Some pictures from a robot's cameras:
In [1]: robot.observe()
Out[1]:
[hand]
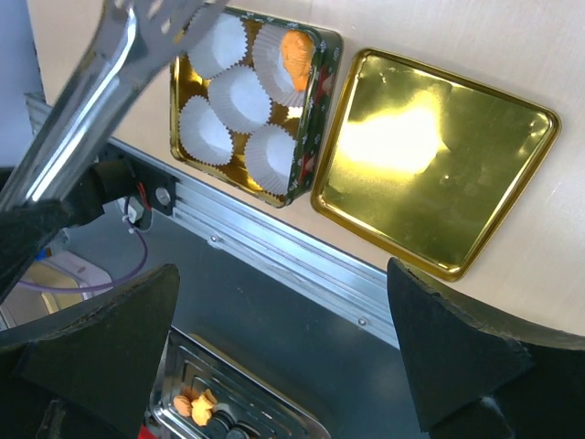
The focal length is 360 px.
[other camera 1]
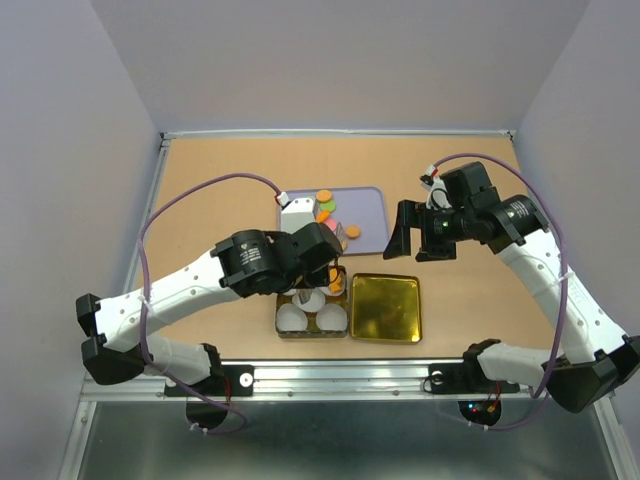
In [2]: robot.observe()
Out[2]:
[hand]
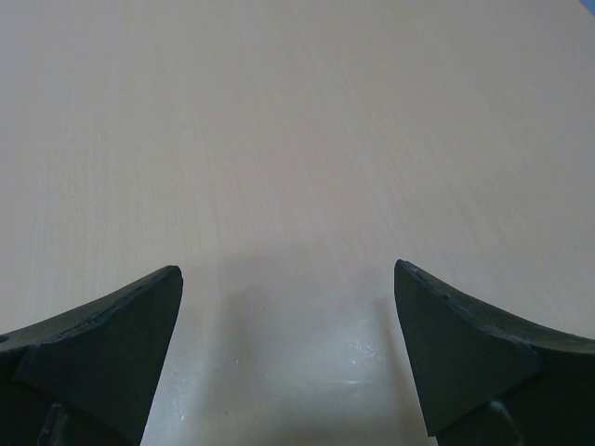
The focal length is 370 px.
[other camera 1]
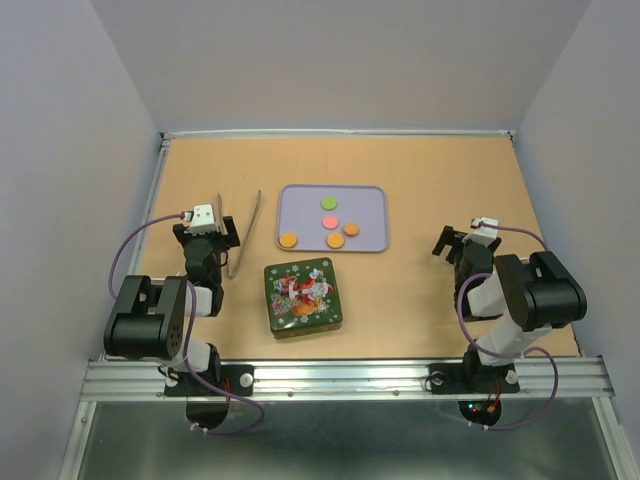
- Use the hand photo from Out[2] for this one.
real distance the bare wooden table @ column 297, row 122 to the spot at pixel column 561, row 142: 16.2 cm
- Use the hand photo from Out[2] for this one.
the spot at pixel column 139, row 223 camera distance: 21.2 cm
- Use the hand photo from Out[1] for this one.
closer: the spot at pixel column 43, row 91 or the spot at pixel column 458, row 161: The spot at pixel column 458, row 161
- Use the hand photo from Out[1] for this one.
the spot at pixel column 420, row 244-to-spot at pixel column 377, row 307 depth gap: 6.1 cm
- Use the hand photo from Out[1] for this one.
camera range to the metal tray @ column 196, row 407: 63.7 cm
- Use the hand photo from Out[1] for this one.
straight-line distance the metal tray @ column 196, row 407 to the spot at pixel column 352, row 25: 63.7 cm
